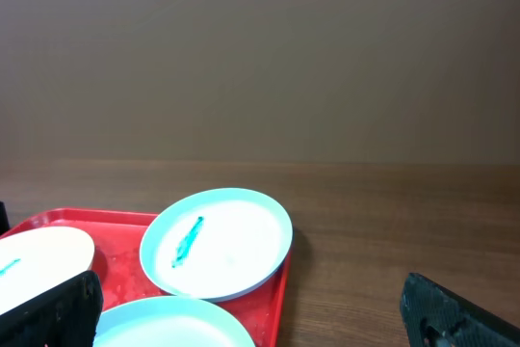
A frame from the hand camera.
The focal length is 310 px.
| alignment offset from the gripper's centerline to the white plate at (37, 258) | 11.0 inches to the left; 7.8 inches down |
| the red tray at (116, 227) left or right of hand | left |
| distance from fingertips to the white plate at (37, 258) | 16.6 inches |
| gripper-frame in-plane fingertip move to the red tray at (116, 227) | 7.9 inches to the left; 7.6 inches down |
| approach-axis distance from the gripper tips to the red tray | 12.2 inches |
